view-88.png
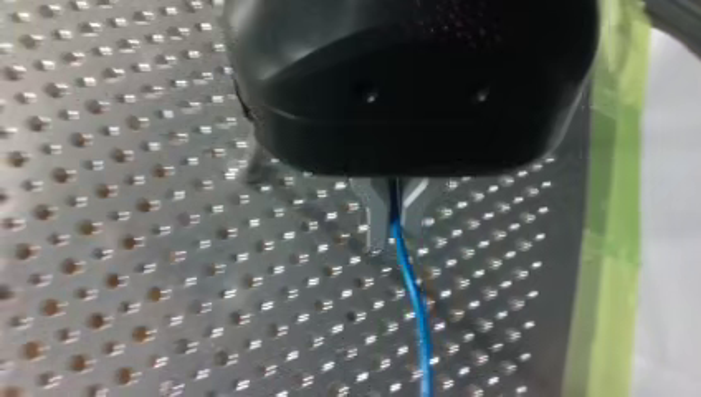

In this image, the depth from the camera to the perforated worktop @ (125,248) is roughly 245 millimeters.
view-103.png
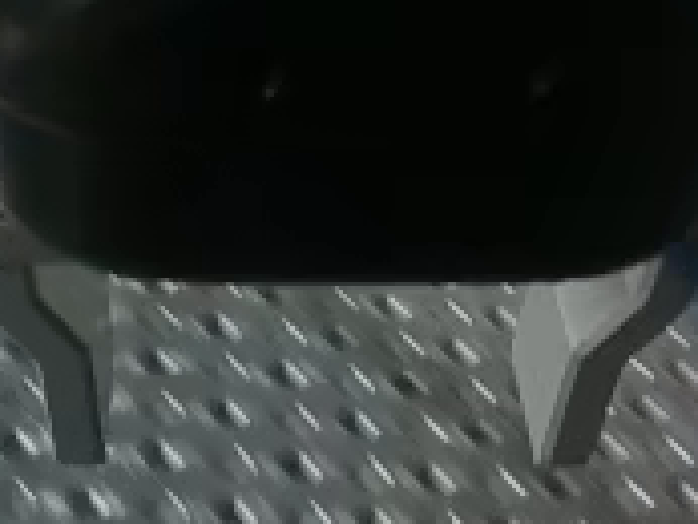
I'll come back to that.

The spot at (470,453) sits 259 millimeters from the camera.
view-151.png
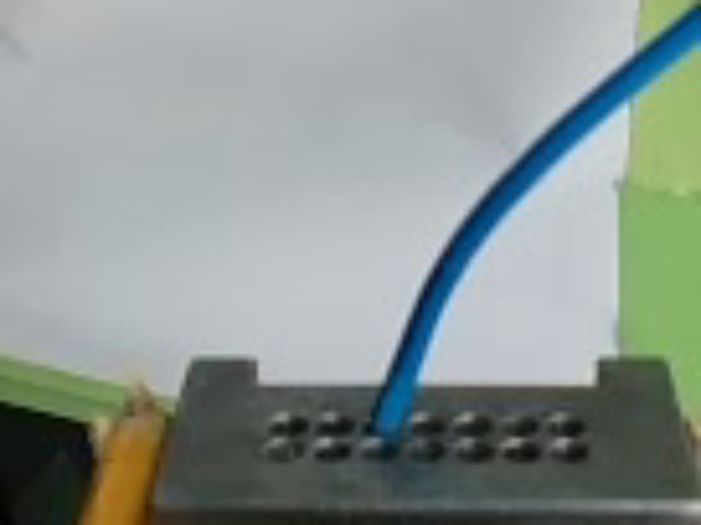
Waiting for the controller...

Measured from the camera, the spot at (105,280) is 462 millimeters away.
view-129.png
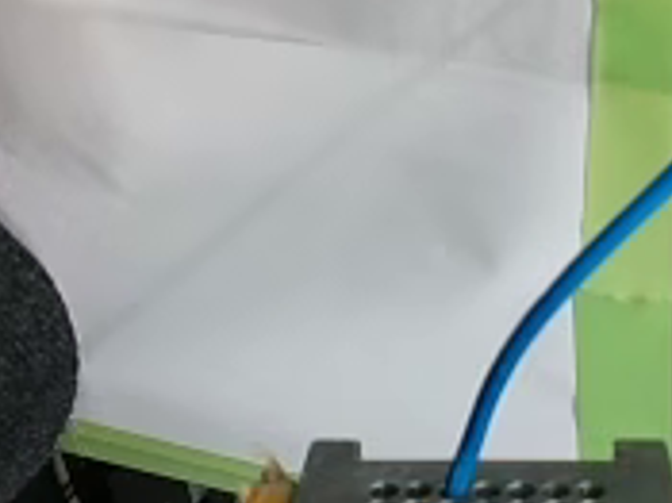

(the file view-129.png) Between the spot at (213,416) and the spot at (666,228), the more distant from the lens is the spot at (213,416).
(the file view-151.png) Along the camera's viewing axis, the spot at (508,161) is 362 millimeters out.
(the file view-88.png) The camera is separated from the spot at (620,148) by 385 millimeters.
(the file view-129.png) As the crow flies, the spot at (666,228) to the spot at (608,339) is 47 millimeters.
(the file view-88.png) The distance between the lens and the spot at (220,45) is 290 millimeters.
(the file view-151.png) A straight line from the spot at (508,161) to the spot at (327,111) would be 47 millimeters long.
